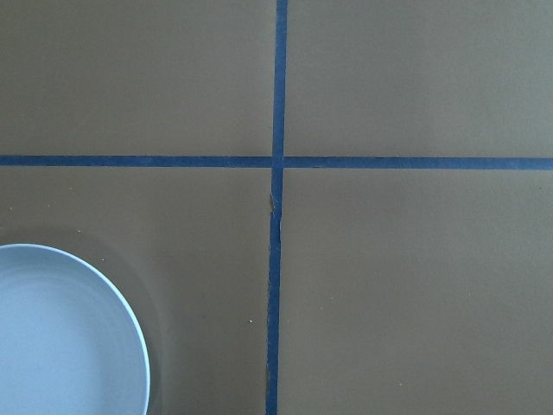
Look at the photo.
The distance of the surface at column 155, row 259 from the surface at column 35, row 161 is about 15.0 centimetres.
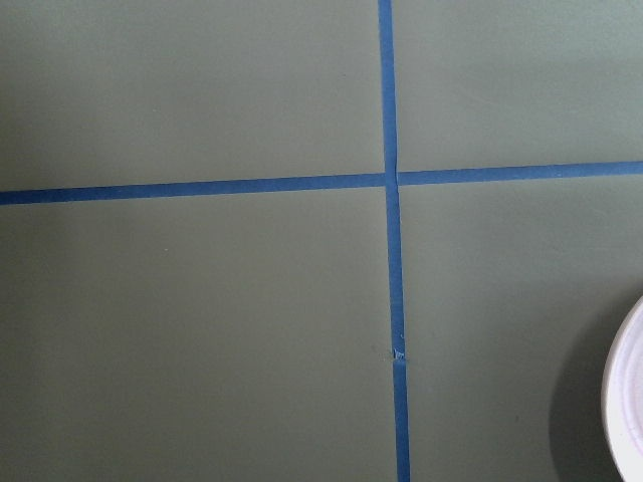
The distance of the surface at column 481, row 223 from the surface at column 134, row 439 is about 31.4 centimetres.
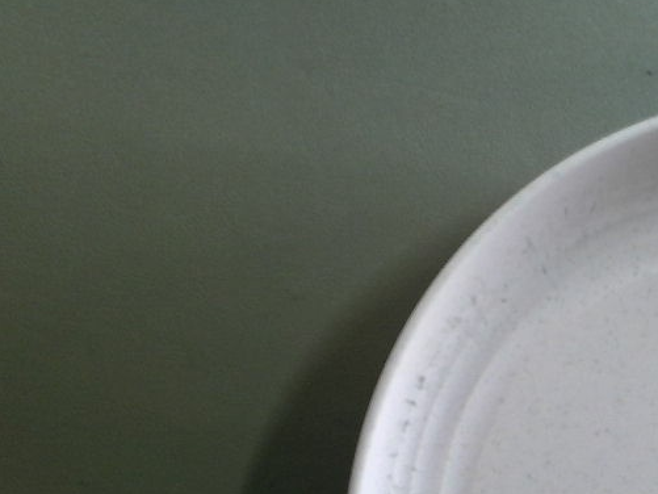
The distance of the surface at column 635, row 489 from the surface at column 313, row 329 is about 9.5 centimetres.
